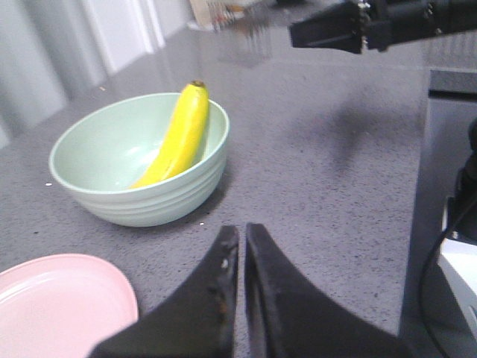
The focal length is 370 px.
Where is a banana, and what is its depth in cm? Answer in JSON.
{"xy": [174, 158], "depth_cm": 42.5}
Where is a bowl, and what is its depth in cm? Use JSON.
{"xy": [106, 151], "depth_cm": 46.7}
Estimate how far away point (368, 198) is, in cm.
42.5
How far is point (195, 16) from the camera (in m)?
0.97
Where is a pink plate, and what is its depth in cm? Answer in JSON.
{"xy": [63, 302], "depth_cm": 34.9}
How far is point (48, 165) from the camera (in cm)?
53.9
